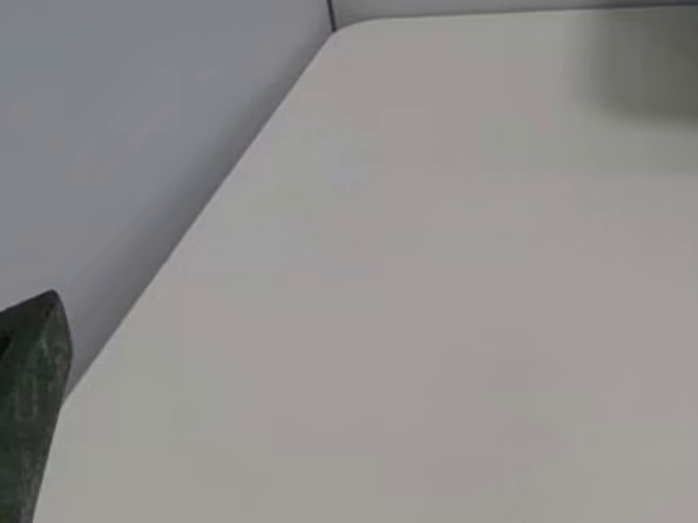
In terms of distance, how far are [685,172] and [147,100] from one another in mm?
240

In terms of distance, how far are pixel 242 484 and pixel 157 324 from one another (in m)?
0.110

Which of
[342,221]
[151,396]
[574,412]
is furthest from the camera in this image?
[342,221]

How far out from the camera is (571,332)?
378 millimetres

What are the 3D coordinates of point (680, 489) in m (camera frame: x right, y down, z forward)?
(0.098, 0.067, 0.304)

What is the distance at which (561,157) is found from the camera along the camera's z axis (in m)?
0.492

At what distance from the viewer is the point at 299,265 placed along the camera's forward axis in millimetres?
447

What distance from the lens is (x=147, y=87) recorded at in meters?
0.479

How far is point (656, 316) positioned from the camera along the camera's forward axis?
378 mm

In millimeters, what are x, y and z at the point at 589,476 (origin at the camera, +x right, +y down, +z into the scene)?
(74, 66, 315)

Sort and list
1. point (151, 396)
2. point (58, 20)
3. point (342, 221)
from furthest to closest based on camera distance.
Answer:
point (342, 221), point (58, 20), point (151, 396)

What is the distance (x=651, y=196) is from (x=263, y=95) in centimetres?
24.1

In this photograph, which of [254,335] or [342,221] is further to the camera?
[342,221]

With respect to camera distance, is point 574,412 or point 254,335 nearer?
point 574,412

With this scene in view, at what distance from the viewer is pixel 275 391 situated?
0.376 metres

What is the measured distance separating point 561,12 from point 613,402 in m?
0.371

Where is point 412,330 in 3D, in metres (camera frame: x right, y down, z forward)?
(0.024, 0.027, 0.394)

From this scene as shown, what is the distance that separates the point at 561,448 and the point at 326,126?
280 millimetres

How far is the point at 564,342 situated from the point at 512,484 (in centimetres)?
7.4

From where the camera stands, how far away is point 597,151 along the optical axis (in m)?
0.493

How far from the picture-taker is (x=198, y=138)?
53.0 centimetres

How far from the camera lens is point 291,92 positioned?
609mm
